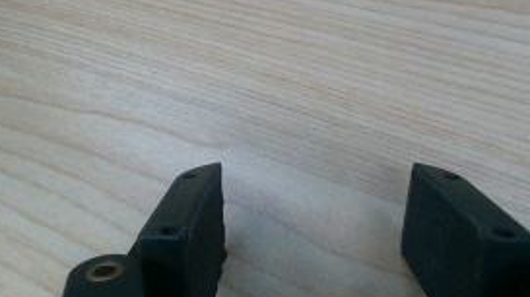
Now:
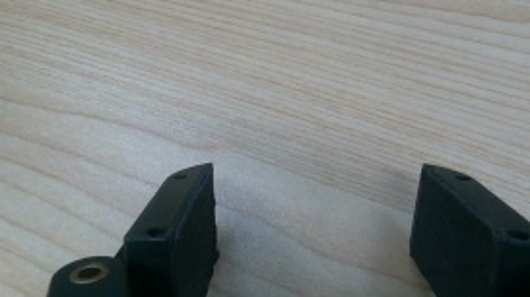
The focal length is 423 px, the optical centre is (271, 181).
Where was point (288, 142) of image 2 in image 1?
[299, 140]
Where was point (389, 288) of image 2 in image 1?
[397, 286]
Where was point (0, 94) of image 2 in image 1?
[20, 93]
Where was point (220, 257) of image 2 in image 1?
[229, 255]
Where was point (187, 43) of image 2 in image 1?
[199, 41]
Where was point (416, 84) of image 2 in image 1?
[428, 80]
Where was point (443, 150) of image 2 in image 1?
[455, 148]
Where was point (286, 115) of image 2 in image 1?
[297, 113]
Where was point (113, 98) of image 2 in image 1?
[128, 96]
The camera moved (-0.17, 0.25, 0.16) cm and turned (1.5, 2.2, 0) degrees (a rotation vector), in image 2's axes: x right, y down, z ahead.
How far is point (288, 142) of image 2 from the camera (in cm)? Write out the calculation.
Match in image 1: (299, 140)
Lens distortion: small
With the camera's turn undone = (299, 140) rotated by (-1.5, -2.2, 0) degrees = (283, 151)
Parallax in y = 151 − 142 = 9 px, too small to triangulate
Depth ≈ 12.6 cm
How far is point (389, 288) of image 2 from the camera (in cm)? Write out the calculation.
Match in image 1: (397, 286)
Lens distortion: small
With the camera's turn undone = (397, 286) rotated by (-1.5, -2.2, 0) degrees = (380, 297)
Parallax in x = 380 − 389 = -9 px, too small to triangulate
Depth ≈ 10.5 cm
